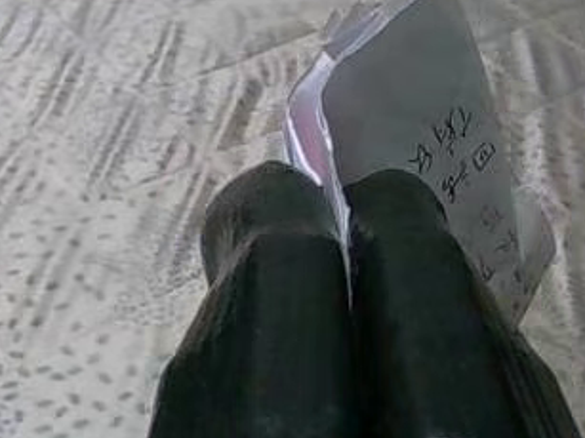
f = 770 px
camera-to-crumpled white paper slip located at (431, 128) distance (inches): 4.8
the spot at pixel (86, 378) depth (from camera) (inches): 18.2
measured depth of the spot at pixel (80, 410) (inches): 17.6
